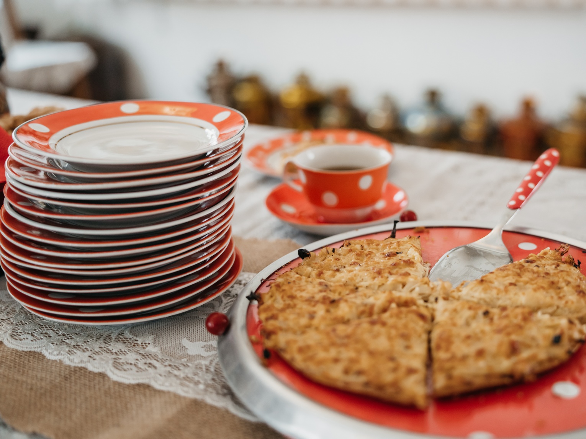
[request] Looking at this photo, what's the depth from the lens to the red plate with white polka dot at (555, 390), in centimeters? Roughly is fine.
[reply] about 49 centimeters
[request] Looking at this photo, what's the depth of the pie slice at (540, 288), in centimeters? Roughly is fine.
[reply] about 56 centimeters
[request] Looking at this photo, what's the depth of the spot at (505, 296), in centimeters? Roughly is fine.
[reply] about 56 centimeters
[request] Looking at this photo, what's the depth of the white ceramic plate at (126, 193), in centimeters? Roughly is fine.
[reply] about 55 centimeters
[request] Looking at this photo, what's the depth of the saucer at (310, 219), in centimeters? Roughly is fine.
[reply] about 79 centimeters
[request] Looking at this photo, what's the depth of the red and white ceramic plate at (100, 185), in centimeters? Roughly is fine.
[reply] about 54 centimeters
